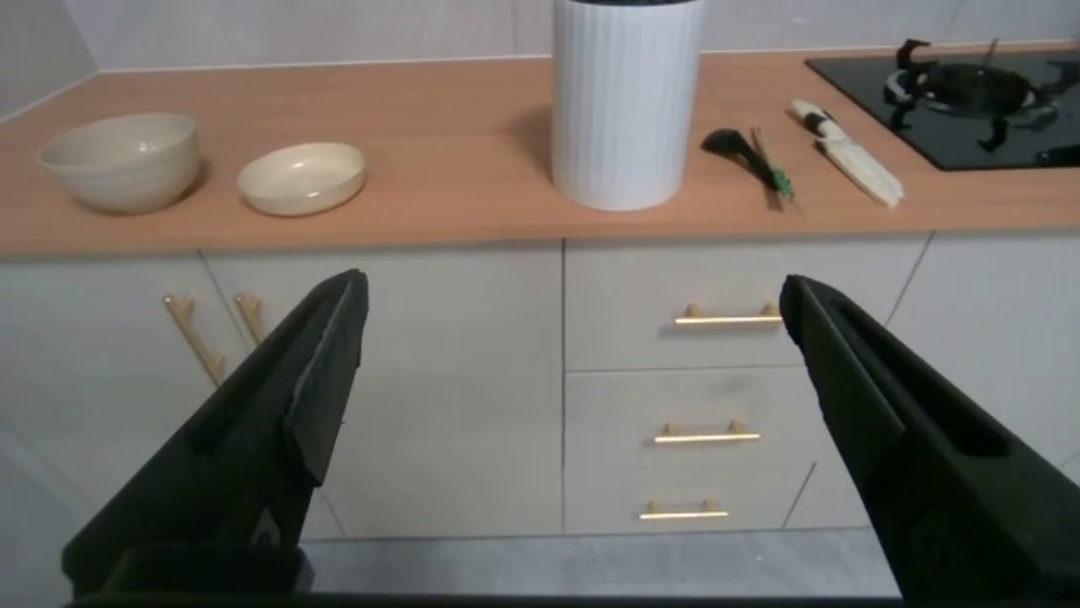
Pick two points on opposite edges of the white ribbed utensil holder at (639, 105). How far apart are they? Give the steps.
Real span ≈ 13.1 cm
Endpoints: (554, 105), (692, 105)
Apparent span = 692 - 554 = 138 px
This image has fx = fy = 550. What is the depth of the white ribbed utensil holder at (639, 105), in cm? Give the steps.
Distance = focal length * real span / apparent span = 550 * 13.1 / 138 = 52.2 cm
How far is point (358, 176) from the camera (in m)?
0.580
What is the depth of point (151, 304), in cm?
62.7
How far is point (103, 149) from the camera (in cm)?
61.8
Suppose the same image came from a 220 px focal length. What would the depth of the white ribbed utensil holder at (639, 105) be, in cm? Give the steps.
Distance = focal length * real span / apparent span = 220 * 13.1 / 138 = 20.9 cm
